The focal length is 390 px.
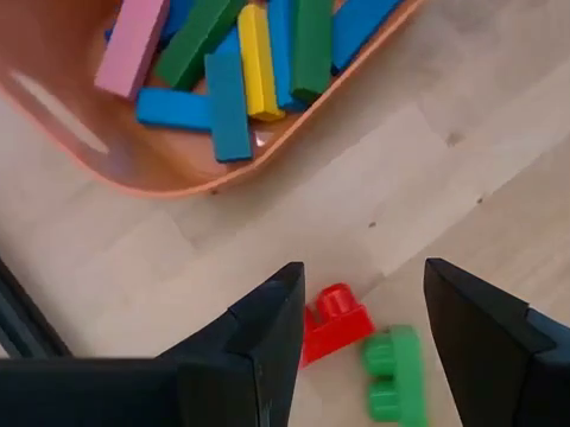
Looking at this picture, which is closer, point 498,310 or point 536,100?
point 498,310

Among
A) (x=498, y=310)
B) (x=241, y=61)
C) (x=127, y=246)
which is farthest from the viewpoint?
(x=127, y=246)

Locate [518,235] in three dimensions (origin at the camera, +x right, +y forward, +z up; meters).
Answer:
(0.176, 0.272, -0.017)

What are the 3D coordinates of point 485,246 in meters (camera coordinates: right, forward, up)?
(0.150, 0.273, -0.024)

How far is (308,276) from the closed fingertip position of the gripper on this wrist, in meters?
0.172

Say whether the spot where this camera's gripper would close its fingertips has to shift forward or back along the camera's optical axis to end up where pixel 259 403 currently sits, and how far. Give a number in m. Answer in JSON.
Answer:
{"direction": "back", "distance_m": 0.045}

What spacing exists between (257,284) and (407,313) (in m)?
0.112

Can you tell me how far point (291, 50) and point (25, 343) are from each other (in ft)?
0.845

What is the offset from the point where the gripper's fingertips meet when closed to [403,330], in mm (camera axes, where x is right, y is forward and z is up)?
(61, 152, -61)

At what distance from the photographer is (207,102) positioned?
0.268 metres

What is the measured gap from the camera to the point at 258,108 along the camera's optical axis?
0.848 feet

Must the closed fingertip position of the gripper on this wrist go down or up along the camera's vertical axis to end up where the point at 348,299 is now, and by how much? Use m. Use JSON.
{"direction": "down", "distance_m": 0.037}

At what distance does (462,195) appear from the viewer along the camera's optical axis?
0.905 feet

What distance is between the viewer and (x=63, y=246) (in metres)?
0.286

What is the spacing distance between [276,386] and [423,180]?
23.7cm

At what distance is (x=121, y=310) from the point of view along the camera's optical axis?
28.2 centimetres

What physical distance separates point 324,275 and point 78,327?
17.6 centimetres

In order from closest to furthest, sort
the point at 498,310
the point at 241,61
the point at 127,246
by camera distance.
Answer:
the point at 498,310, the point at 241,61, the point at 127,246

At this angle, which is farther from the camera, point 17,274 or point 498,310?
point 17,274

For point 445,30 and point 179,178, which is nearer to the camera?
point 179,178

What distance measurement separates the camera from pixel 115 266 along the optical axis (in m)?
0.284

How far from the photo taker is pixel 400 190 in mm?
278

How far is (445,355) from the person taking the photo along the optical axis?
8.7 cm

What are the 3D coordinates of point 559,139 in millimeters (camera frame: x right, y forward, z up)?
(212, 275, 58)

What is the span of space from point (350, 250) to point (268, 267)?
6.0 centimetres

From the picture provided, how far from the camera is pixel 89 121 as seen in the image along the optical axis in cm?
22.3

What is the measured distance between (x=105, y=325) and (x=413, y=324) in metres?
0.220
